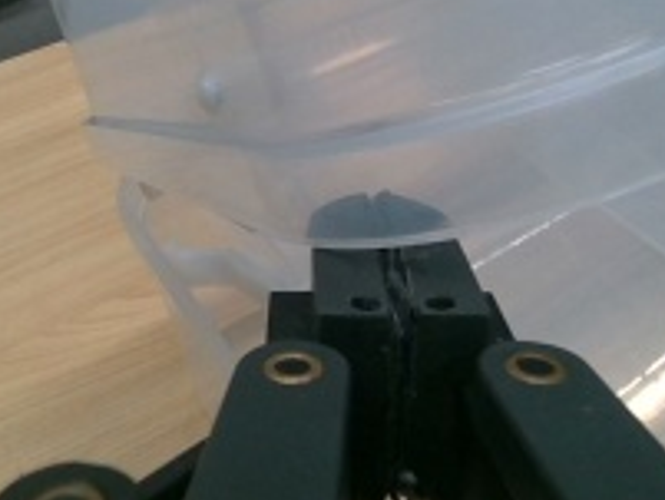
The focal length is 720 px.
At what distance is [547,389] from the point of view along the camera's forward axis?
7.2 centimetres

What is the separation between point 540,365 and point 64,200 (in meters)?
0.331

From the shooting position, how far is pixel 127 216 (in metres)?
0.339

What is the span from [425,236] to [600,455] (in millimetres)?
49

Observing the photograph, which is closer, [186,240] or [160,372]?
[160,372]

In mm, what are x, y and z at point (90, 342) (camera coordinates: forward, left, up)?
(303, 103, -39)

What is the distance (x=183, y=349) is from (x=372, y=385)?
0.225 meters

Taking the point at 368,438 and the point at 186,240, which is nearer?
the point at 368,438

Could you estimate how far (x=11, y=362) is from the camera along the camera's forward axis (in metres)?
0.296

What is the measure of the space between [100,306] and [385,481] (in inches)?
9.94

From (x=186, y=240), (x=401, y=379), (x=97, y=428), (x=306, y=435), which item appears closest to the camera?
(x=306, y=435)

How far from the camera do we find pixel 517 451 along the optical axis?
65 mm

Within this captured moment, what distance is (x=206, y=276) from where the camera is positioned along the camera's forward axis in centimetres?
31.5

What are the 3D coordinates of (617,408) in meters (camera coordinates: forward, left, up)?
(0.069, -0.026, -0.015)

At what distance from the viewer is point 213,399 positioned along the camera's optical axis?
0.277 m

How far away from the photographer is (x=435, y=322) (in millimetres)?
83

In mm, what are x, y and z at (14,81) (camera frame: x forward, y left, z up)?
(443, 203, 108)

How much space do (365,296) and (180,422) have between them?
0.208 meters

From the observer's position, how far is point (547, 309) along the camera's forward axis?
11.97 inches

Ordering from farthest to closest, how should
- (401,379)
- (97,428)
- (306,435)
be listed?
(97,428) → (401,379) → (306,435)

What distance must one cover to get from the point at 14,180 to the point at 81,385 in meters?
0.144

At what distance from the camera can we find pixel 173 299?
31.0cm

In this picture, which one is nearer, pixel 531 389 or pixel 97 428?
pixel 531 389
